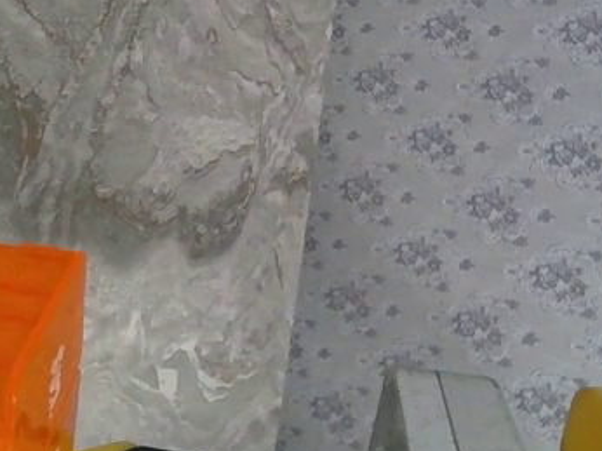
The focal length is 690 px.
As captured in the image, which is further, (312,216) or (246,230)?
(312,216)

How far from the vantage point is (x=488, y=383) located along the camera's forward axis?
0.484 feet

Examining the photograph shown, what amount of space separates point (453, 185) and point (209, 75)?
0.323m

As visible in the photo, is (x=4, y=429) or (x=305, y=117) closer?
(x=4, y=429)

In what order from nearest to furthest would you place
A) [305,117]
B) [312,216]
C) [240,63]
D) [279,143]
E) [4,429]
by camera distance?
[4,429]
[240,63]
[279,143]
[305,117]
[312,216]

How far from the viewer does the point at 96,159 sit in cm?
35.3

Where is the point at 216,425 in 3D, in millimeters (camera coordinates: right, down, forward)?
(-68, 157, 548)

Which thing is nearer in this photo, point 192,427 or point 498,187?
point 192,427

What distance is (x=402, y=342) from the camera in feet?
2.330

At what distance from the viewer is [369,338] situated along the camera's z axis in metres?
0.722

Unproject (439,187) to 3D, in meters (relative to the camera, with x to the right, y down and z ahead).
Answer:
(0.135, -0.039, 0.697)

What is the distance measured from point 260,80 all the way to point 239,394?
25.9 centimetres

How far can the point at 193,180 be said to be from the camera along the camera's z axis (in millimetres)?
455

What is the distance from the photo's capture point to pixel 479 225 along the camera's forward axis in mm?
685

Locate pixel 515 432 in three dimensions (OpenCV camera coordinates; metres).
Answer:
(0.039, 0.038, 0.136)

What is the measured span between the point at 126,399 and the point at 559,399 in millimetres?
420

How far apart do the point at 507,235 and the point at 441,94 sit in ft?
0.495

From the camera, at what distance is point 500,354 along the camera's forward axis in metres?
0.681

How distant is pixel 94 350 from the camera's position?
379 millimetres

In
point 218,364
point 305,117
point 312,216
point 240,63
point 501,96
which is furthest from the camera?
point 312,216

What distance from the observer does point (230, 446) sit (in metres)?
0.581

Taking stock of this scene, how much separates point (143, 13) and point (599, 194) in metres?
0.463

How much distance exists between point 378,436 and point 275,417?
54.0 cm
